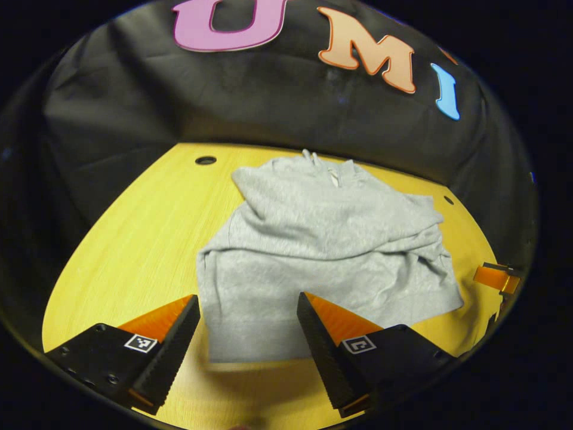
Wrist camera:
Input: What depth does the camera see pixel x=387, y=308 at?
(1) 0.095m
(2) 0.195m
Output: (2)
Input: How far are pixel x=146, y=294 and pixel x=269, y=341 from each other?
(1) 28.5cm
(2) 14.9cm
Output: (2)
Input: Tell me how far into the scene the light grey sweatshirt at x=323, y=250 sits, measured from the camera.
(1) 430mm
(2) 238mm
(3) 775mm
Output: (2)
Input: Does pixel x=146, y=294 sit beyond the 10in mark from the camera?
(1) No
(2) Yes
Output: (1)
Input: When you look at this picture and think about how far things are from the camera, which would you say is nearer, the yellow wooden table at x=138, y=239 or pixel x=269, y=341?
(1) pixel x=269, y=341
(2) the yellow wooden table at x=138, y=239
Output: (1)
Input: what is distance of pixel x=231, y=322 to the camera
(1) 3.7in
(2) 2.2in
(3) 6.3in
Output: (3)
